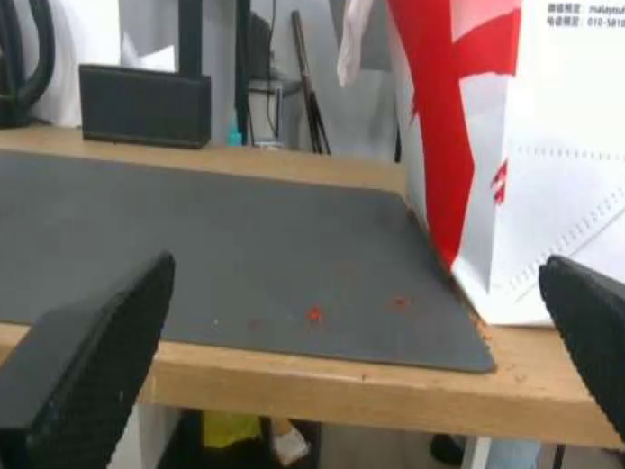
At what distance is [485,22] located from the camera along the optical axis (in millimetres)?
284

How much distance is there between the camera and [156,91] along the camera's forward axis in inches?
29.79

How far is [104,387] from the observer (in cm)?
8.2

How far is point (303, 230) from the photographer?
0.433 m

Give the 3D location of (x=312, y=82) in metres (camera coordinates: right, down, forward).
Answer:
(-0.002, -0.704, 2.713)

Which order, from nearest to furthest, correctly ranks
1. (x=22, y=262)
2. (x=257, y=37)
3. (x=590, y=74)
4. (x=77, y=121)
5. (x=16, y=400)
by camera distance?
(x=16, y=400), (x=590, y=74), (x=22, y=262), (x=77, y=121), (x=257, y=37)

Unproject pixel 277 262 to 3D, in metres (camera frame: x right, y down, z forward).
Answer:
(-0.028, 0.017, 0.356)

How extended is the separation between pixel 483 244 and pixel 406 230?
162mm

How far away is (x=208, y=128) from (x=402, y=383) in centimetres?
67.9

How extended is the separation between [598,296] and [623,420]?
0.79 inches

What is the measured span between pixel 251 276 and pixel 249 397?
107mm

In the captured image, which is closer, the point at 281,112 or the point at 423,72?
the point at 423,72

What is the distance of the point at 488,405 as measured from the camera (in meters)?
0.223

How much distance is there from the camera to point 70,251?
34.3 cm

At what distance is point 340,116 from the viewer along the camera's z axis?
112.57 inches

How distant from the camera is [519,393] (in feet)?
0.730

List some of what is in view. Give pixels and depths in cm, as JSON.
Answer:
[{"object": "bag", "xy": [606, 125], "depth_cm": 26.7}]

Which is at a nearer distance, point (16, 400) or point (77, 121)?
point (16, 400)
